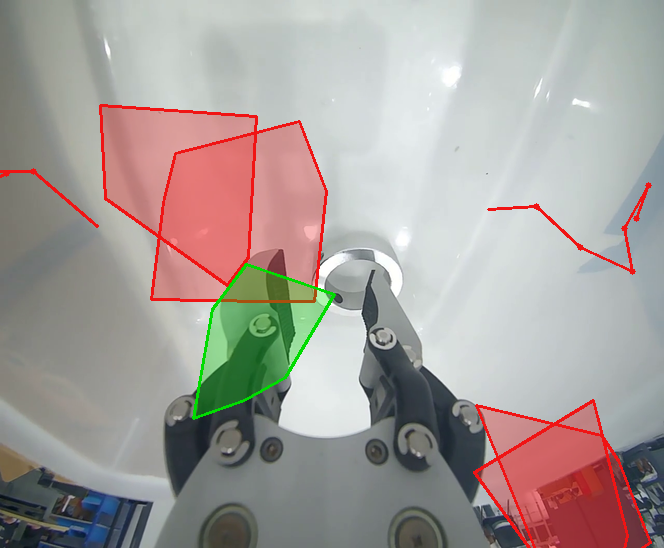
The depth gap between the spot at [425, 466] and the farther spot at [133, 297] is 9.5 centimeters.
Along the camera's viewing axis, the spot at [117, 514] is 366.1 centimeters out.
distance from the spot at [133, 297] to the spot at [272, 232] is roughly 9.9 centimeters
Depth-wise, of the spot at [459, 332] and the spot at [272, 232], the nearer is the spot at [272, 232].
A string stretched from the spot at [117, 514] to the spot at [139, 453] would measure 623.9 centimeters.
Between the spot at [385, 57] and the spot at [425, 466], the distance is 12.8 centimeters.
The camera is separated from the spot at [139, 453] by 11.6 centimeters.
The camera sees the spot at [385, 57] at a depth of 8.7 centimeters.
